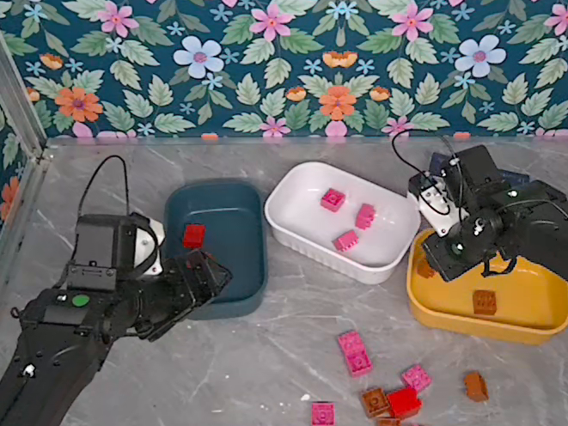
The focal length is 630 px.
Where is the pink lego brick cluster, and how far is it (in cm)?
(323, 414), 86.7 cm
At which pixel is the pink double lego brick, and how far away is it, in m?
(357, 357), 0.925 m
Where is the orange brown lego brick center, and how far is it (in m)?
(375, 402), 0.887 m
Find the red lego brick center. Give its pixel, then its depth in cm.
(404, 404), 87.9 cm
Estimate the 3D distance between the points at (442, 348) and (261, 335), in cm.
27.4
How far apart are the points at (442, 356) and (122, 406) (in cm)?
47.5
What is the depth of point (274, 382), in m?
0.92
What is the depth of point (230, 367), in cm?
93.5
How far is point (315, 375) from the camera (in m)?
0.93
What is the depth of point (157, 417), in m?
0.89
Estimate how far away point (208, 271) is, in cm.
74.9
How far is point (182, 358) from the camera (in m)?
0.94
